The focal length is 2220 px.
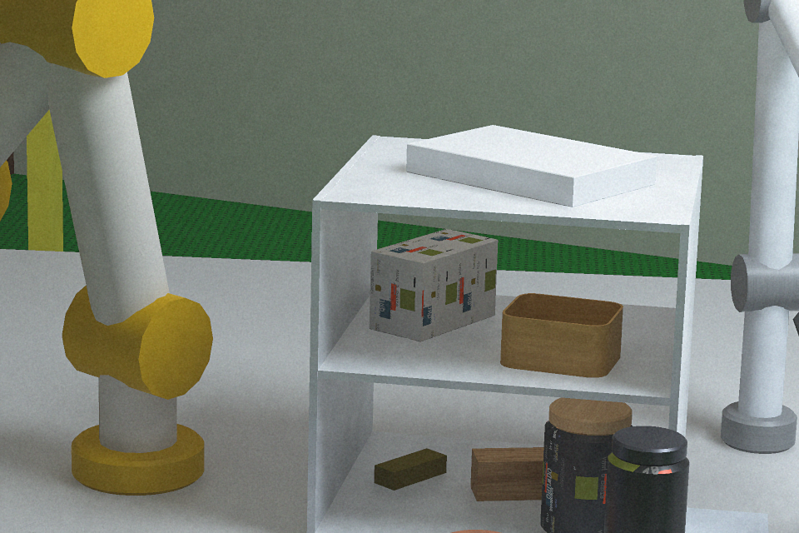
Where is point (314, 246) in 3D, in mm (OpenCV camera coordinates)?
(-75, -18, 1964)

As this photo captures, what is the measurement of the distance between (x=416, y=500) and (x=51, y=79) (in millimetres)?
525

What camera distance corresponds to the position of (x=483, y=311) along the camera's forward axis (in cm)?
215.9

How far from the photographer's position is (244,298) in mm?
2807

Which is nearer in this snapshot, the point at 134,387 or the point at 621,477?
the point at 621,477

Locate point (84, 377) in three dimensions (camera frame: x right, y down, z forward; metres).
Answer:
(-0.351, 0.124, 2.482)

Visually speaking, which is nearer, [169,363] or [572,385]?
[572,385]

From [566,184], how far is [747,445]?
477 millimetres

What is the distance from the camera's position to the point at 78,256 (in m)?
2.981

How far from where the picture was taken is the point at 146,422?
2143 millimetres

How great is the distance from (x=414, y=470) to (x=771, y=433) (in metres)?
0.392

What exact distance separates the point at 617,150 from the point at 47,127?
1.433 meters

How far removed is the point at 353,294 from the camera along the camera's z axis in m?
2.144

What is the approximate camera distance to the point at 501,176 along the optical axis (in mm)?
2000

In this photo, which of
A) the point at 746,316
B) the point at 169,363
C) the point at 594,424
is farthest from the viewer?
the point at 746,316

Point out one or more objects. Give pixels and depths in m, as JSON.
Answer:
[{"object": "tray", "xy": [561, 335], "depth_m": 1.992}]

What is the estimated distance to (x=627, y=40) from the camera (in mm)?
5403

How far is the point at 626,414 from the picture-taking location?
6.586ft
